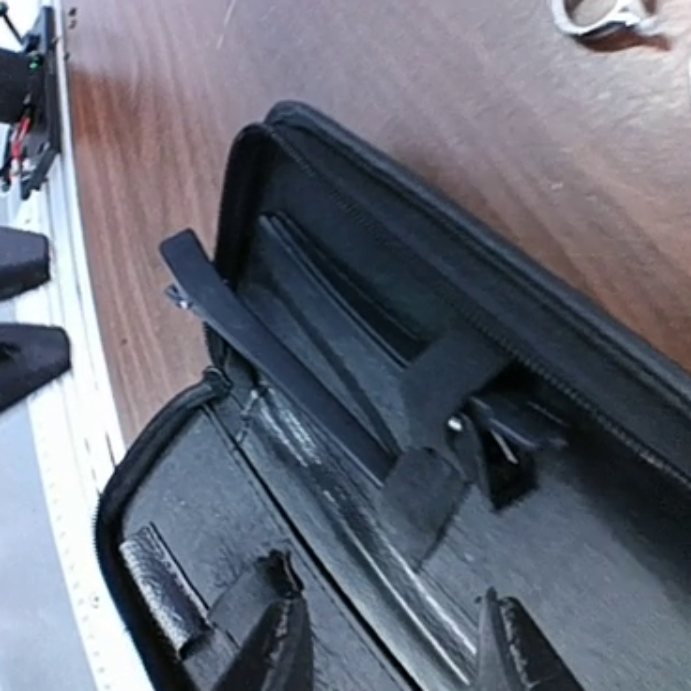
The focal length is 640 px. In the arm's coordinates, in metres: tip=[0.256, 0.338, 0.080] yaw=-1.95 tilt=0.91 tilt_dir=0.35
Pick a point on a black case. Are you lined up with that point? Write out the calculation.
Black case: at (438, 507)
Going straight down, the gripper lands at: (549, 564)
Error right in the picture: about -0.028 m
Error up in the picture: about 0.014 m
Picture right, in the arm's axes = (cos(yaw), sin(yaw)) = (cos(-1.95), sin(-1.95)) = (-0.370, -0.929)
Picture up, in the arm's axes = (-sin(yaw), cos(yaw)) = (0.929, -0.370)
Move = error right * picture right + error up * picture up = -0.028 * (-0.370, -0.929) + 0.014 * (0.929, -0.370) = (0.023, 0.021) m
New position = tip + move = (0.256, 0.338) + (0.023, 0.021) = (0.279, 0.359) m
Distance to move = sqrt(0.023^2 + 0.021^2) = 0.031 m
Lined up (within 0.02 m)? 0.031 >= 0.02, so no
